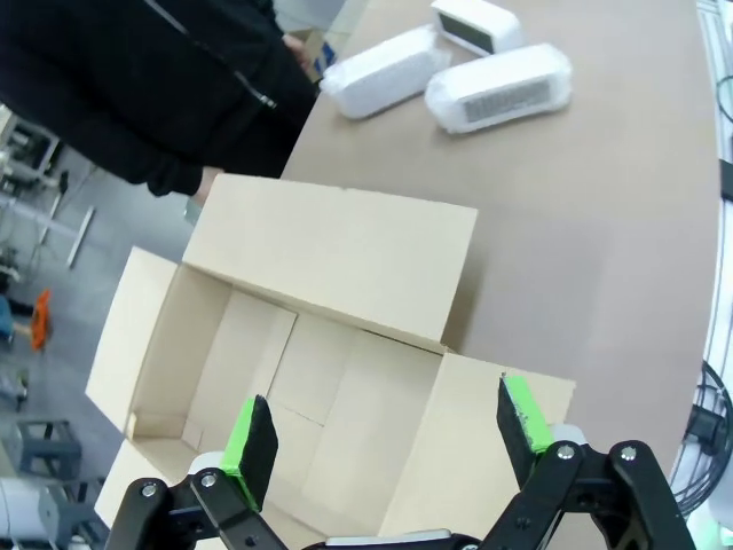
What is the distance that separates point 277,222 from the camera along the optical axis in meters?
0.436

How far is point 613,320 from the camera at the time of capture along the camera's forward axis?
0.370 metres

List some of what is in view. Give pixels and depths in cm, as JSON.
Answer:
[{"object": "cardboard box", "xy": [333, 258], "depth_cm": 39.5}]

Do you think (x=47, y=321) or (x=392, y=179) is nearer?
(x=392, y=179)

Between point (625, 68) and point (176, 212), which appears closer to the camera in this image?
point (625, 68)

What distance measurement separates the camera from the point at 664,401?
0.324 m

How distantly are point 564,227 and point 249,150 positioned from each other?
0.640m

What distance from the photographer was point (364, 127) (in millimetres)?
570

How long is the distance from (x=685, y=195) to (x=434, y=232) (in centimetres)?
30.8

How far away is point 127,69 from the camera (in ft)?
1.769

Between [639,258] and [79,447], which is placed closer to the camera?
[639,258]

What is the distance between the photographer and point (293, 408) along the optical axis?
485 millimetres

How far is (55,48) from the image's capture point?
431 millimetres

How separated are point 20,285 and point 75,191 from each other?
1226mm

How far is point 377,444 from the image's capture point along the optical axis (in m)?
0.431

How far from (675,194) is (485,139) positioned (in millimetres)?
246

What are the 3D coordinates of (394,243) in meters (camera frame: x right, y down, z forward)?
(0.026, -0.033, 0.371)

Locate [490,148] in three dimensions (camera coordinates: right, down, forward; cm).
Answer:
(15.5, -16.3, 48.0)
